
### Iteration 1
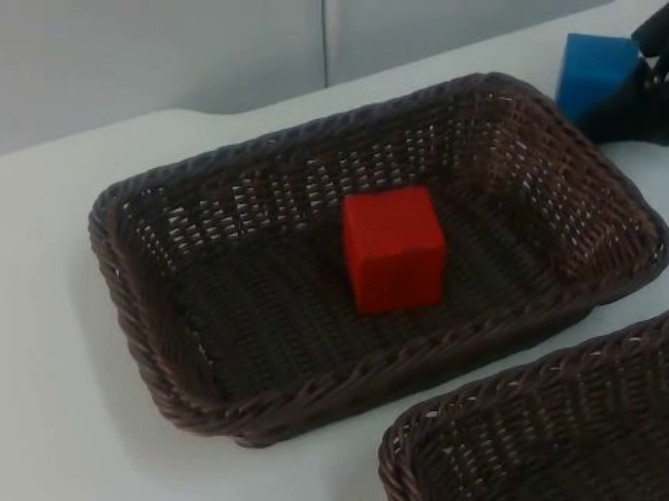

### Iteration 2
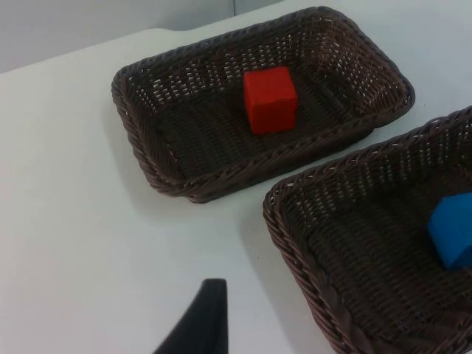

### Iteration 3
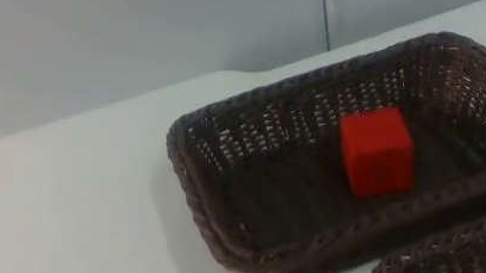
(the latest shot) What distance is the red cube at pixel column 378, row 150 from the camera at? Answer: 22.3 inches
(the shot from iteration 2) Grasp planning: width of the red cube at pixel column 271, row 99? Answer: 2.3 inches
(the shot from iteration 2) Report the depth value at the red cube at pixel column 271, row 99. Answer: 18.6 inches
